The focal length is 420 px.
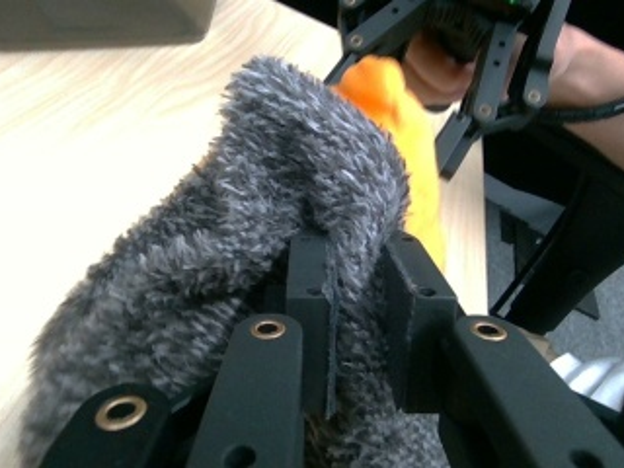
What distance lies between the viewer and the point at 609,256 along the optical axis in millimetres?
433

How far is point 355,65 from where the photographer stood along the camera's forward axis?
0.17 meters

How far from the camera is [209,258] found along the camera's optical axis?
0.09 meters

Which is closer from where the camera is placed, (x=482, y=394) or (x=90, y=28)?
(x=482, y=394)

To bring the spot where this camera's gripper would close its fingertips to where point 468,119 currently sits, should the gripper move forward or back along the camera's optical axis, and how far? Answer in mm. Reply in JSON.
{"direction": "forward", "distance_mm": 57}

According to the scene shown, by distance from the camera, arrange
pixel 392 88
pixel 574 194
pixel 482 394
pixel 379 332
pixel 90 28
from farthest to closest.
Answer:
pixel 574 194 → pixel 90 28 → pixel 392 88 → pixel 379 332 → pixel 482 394

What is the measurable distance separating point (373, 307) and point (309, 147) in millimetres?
37

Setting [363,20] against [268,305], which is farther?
[363,20]

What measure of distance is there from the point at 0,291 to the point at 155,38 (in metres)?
0.24

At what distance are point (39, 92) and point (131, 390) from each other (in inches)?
11.14

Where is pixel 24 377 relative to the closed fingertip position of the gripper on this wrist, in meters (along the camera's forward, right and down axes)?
(0.054, -0.125, 0.050)

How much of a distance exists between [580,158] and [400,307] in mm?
399

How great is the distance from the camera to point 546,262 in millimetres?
474

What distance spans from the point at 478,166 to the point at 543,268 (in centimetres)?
16.7

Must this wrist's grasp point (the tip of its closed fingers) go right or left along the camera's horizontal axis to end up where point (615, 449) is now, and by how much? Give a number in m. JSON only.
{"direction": "right", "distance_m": 0.023}

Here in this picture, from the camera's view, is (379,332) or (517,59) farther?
(517,59)

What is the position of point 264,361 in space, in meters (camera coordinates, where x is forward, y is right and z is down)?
(0.061, -0.007, 0.018)

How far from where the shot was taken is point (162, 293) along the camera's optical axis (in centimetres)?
9.0

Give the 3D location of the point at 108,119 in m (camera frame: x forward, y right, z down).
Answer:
(0.276, -0.133, -0.075)

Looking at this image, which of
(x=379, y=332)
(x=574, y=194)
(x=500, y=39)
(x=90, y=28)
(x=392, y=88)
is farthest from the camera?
(x=574, y=194)

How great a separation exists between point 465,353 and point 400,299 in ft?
0.06

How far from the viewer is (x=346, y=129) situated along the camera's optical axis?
0.09 meters

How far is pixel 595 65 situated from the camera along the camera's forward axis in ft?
1.00

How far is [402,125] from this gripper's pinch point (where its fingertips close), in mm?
61

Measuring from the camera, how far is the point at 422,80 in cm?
24.4

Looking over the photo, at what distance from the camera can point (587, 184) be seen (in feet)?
1.34

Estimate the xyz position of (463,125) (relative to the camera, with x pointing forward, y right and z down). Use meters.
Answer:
(0.169, 0.061, -0.043)
